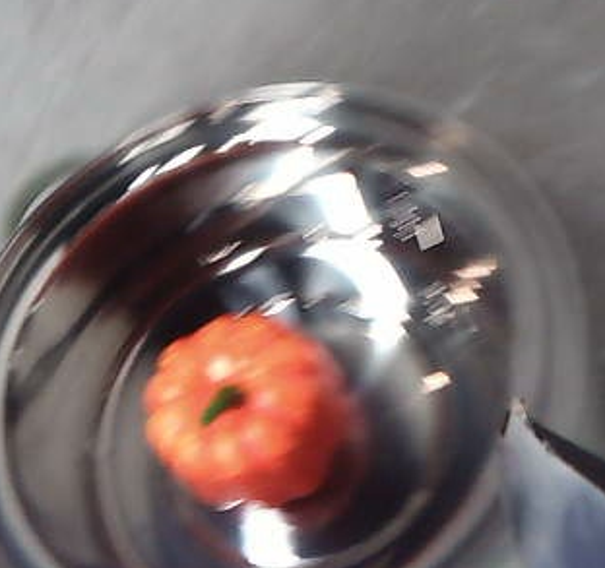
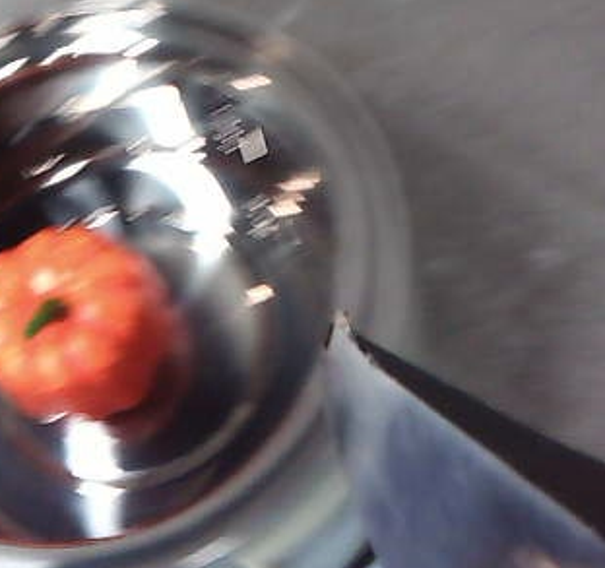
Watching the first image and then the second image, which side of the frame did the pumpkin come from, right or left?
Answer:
right
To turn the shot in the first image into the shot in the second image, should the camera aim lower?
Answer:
yes
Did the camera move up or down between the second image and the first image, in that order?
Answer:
up
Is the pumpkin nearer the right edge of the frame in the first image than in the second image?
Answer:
yes
